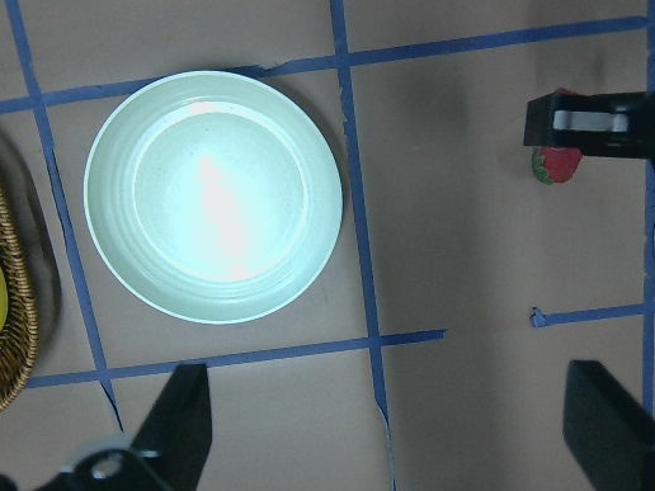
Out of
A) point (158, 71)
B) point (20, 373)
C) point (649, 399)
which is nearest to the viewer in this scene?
point (158, 71)

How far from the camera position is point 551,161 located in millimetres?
445

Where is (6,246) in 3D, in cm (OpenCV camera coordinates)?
(-24.5, 0.1, 46.1)

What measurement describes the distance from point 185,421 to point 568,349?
1.530 feet

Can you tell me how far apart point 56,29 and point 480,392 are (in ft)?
1.500

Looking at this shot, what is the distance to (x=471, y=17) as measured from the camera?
1.447 ft

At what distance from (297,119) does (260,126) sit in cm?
3.1

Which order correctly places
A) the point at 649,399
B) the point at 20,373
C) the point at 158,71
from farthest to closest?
the point at 649,399 > the point at 20,373 > the point at 158,71

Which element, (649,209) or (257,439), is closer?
(649,209)

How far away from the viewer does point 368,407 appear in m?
0.536

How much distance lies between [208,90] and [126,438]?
0.322m

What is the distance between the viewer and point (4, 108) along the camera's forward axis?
1.519ft

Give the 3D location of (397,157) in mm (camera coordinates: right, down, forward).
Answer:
(56, -70, 472)

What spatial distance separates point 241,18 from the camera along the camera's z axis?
44.3cm

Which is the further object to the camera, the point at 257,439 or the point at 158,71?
the point at 257,439

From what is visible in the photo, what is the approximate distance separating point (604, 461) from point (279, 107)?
36.6 centimetres

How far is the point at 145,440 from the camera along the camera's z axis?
112 mm

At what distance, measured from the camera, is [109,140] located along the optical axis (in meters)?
0.450

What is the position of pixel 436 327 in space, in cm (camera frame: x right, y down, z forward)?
(9.4, 7.1, 51.4)

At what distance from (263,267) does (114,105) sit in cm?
17.0

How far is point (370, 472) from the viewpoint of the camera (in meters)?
0.555

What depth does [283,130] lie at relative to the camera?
0.454 m

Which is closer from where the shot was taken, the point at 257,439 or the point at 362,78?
the point at 362,78
